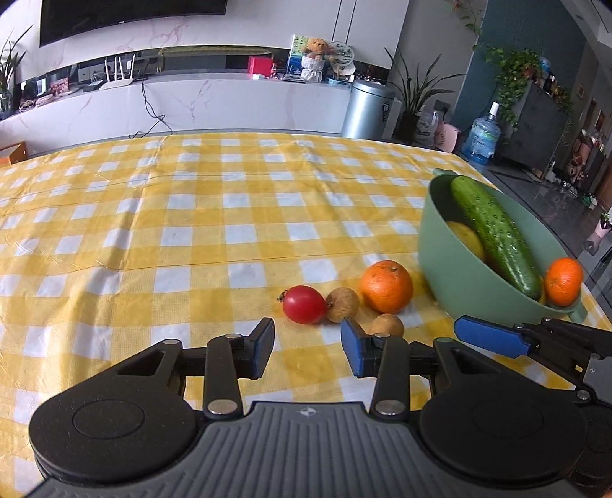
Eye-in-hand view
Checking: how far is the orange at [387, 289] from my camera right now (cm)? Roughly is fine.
It's 21 centimeters away.
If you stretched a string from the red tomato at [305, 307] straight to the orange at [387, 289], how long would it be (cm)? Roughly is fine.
That's roughly 7 centimeters.
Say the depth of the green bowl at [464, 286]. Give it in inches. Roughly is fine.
Estimated at 8 inches.
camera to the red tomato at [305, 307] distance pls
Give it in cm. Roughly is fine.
About 20 centimeters.
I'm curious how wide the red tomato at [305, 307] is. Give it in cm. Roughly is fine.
It measures about 3 centimeters.
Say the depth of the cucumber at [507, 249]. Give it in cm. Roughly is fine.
About 20 centimeters from the camera.
